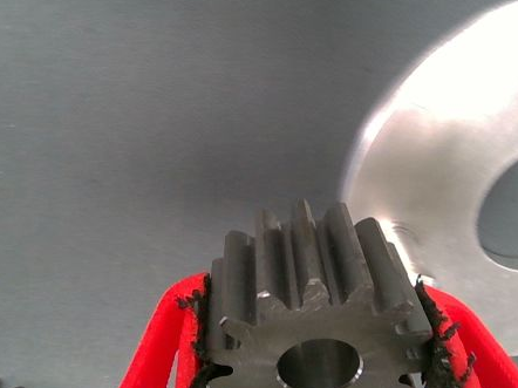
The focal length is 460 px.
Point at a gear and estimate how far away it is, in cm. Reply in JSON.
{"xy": [320, 328], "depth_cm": 7.7}
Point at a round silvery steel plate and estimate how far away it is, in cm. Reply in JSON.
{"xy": [505, 97], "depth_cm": 13.2}
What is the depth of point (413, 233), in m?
0.154
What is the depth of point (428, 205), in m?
0.149
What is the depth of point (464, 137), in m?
0.138
